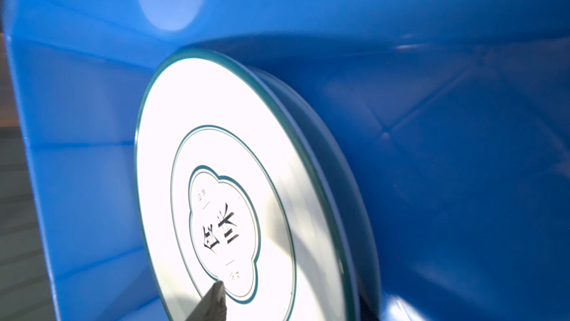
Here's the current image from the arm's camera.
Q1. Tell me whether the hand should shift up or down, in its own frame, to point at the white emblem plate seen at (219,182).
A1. up

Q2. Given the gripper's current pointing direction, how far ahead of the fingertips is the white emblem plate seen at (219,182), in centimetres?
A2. 5.3 centimetres

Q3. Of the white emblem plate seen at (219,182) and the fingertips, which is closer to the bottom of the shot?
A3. the fingertips

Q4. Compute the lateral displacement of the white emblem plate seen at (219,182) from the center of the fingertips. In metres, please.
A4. 0.037 metres left

